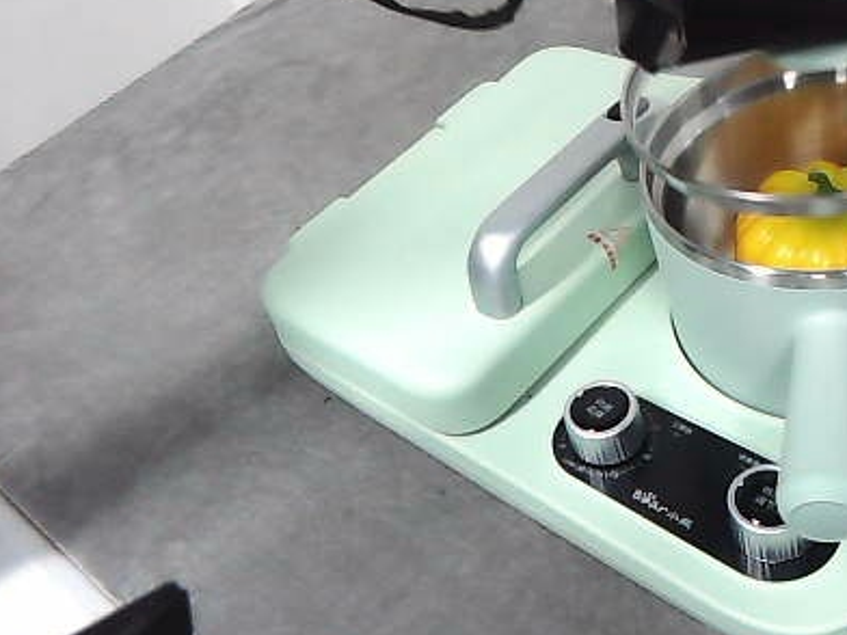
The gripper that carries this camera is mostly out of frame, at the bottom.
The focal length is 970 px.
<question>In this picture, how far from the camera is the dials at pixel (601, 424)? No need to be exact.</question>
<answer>About 41 cm.</answer>
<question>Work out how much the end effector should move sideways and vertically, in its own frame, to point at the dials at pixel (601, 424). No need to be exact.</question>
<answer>2 cm to the right, 9 cm down.</answer>
